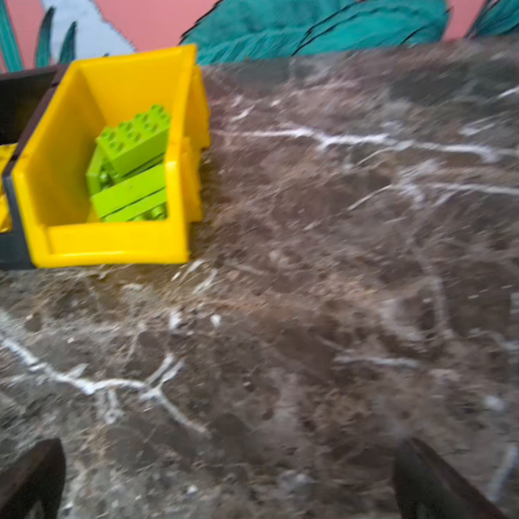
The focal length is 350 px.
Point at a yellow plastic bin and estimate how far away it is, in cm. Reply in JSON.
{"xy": [107, 88], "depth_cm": 32.9}
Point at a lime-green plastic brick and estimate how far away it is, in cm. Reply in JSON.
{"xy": [135, 142], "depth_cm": 28.4}
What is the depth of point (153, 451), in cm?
20.9
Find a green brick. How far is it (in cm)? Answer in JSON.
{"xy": [142, 184], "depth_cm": 28.7}
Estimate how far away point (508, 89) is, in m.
0.322
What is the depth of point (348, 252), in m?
0.259
